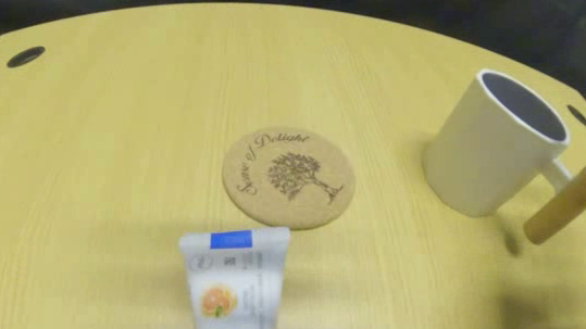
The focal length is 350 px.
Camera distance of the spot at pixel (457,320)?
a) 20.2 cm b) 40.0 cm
a
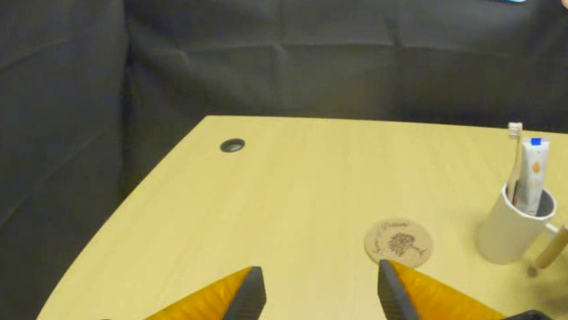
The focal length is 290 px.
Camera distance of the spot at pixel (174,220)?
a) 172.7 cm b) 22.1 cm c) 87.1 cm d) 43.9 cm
d
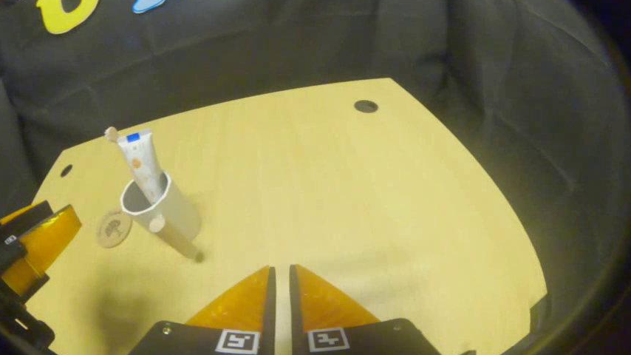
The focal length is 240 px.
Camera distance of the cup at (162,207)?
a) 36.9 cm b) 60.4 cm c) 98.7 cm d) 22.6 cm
d
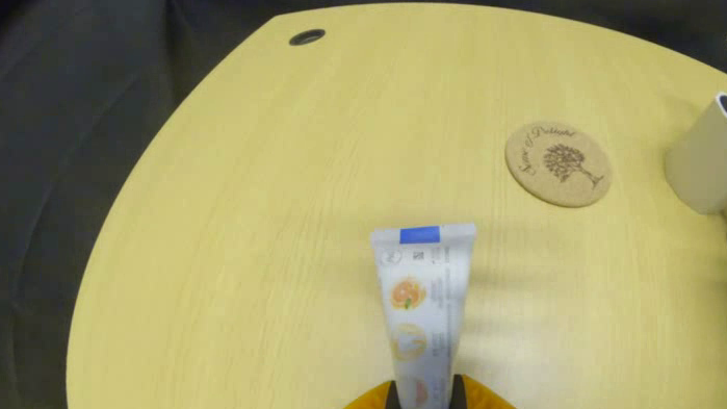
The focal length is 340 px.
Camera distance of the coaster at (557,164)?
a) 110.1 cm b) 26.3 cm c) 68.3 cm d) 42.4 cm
b
